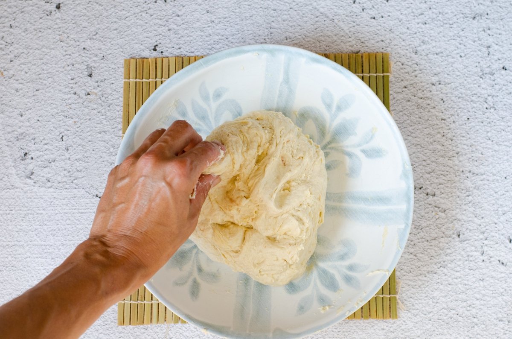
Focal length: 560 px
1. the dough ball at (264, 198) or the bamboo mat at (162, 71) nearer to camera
Looks like the dough ball.
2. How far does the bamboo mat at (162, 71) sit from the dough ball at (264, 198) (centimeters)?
~17.7 centimeters
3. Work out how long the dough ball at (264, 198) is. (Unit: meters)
Looks like 0.134 meters.
